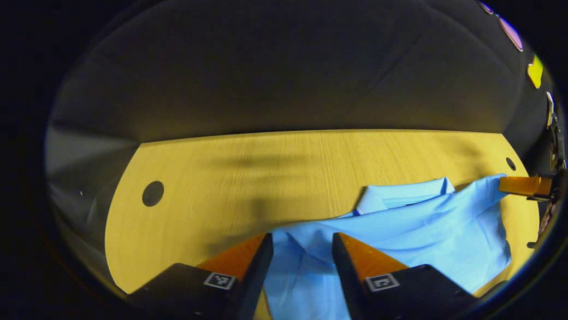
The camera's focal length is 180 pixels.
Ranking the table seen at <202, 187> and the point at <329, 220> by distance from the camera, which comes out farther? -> the table seen at <202, 187>
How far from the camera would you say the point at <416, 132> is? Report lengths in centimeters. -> 27.8 cm
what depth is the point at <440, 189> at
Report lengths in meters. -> 0.182 m
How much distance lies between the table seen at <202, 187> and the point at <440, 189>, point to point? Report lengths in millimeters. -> 371 mm
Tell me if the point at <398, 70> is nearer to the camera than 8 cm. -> no
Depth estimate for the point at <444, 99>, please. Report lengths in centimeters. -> 17.9 cm
